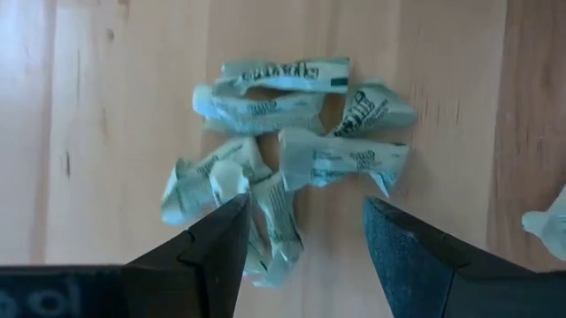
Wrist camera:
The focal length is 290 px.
1. Can you tell if the spot at pixel (x=355, y=73) is more than 30 centimetres away from the camera?
No.
2. Can you tell if the spot at pixel (x=42, y=40) is more than 8 centimetres away from the camera?
Yes.
3. Can you tell if the spot at pixel (x=469, y=22) is more than 10 centimetres away from the camera?
Yes.
4. Can you tell if the spot at pixel (x=278, y=115) is more than 30 centimetres away from the camera?
No.
5. Can you tell if the spot at pixel (x=369, y=276) is more than 32 centimetres away from the camera?
No.
6. Can you tell if the spot at pixel (x=395, y=65) is more than 9 centimetres away from the camera?
Yes.
